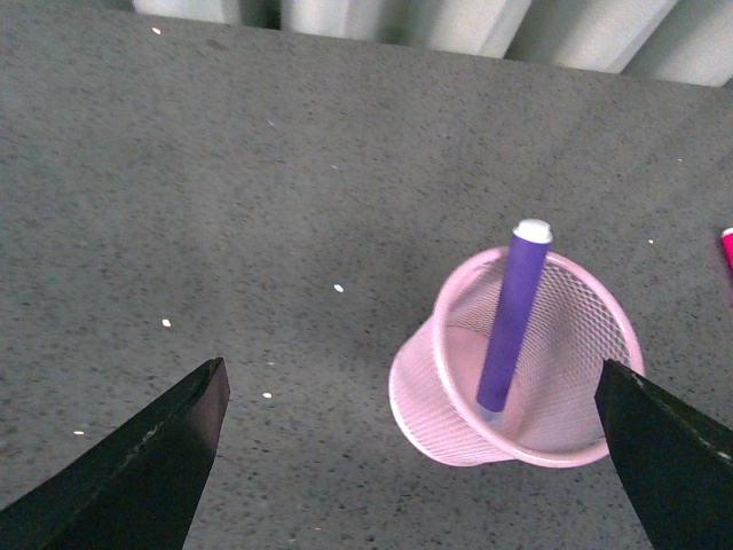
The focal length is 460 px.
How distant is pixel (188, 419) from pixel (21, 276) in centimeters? approx 22.9 cm
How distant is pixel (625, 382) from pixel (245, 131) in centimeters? approx 29.6 cm
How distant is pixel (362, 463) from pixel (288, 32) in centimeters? approx 33.6 cm
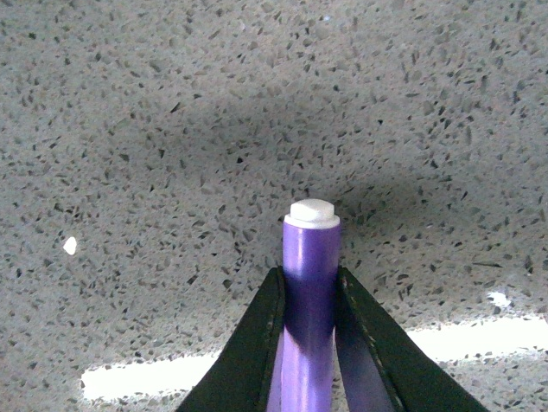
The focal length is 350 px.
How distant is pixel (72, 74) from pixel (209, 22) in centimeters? approx 4.3 cm
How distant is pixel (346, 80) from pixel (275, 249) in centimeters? approx 5.1 cm
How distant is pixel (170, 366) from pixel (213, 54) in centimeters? approx 9.7 cm
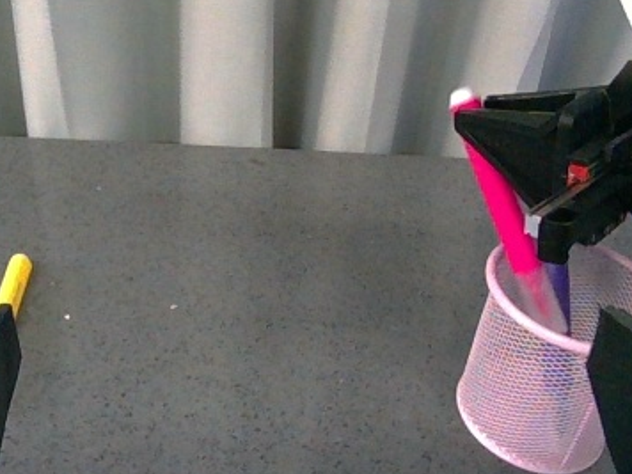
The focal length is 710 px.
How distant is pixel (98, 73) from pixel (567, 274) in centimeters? approx 42.7 cm
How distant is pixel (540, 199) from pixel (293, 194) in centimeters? approx 31.6 cm
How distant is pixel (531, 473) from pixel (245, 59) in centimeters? approx 38.5 cm
